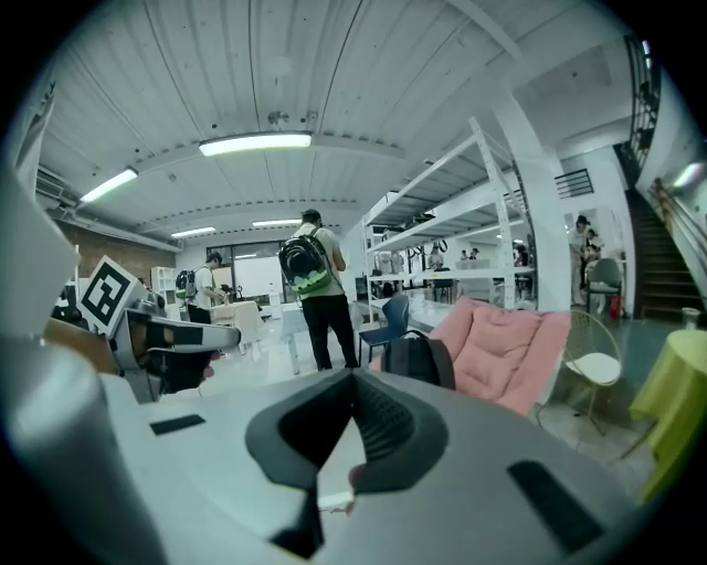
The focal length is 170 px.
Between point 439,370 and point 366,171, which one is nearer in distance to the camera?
point 439,370

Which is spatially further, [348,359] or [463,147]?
[348,359]

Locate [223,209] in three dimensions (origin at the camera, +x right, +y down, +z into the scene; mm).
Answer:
(-2844, -1625, 2870)

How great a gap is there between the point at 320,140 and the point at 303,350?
2836 millimetres

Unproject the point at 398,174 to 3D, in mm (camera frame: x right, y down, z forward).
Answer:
(685, -1744, 2334)

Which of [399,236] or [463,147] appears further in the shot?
[399,236]

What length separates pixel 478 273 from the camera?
87.1 cm

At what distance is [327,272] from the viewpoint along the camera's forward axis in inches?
46.14

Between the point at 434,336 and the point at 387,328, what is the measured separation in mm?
1001

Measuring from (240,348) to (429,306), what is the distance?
2738mm

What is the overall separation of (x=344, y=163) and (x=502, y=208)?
7.920 feet

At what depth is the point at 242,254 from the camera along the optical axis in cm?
436.2

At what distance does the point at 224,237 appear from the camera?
408.1 cm

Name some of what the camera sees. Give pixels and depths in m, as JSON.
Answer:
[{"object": "backpack", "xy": [417, 360], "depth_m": 0.598}]

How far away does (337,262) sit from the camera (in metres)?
1.402

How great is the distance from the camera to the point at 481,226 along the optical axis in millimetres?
1301

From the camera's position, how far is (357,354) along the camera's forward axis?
1.977 m

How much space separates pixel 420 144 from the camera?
5.545 feet
